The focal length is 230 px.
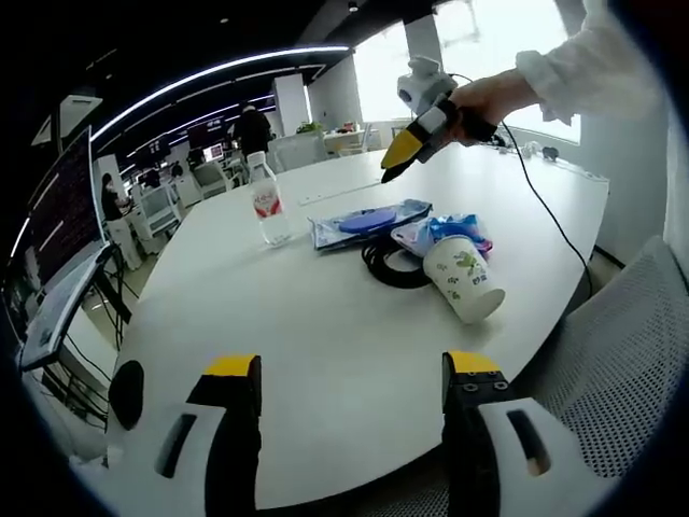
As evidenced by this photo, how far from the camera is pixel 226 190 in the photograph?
2449 millimetres

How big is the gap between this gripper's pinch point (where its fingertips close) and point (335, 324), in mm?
123

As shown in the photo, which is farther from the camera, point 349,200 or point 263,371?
point 349,200

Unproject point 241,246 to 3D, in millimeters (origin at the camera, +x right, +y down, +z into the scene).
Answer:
(-232, -21, 443)

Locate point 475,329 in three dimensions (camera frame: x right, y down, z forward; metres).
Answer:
(0.131, 0.077, 0.206)

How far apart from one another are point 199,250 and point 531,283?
660 millimetres

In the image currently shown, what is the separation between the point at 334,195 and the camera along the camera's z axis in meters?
0.61

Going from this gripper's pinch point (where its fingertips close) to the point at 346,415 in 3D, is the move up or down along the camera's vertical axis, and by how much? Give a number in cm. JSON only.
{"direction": "down", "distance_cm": 8.2}

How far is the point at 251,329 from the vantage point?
25.0cm

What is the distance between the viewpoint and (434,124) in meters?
0.21

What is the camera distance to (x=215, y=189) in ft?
7.93

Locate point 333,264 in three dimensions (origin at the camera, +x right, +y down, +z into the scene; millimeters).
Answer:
(-27, 12, 341)

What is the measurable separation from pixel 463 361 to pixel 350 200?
50.9 centimetres

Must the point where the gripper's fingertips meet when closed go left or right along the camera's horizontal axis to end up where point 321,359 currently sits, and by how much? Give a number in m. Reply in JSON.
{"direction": "left", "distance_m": 0.027}

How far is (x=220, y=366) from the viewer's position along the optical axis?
3.24 inches

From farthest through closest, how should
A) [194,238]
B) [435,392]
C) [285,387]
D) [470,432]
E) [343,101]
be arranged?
[343,101] > [194,238] > [285,387] > [435,392] > [470,432]

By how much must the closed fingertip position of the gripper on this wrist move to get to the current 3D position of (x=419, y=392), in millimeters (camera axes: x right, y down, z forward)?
(61, 66, 39)

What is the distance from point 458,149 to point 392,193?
2.920 feet

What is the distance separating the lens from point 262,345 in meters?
0.23

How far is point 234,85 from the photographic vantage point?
3.78 m

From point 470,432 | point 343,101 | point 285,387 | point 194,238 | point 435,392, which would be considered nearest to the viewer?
point 470,432

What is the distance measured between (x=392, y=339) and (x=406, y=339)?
14 millimetres

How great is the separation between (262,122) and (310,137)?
3.992 feet

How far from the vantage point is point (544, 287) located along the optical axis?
22.3cm

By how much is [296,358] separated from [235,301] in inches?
5.83

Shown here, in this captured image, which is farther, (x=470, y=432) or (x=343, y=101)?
(x=343, y=101)

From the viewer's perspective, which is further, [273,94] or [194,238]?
[273,94]
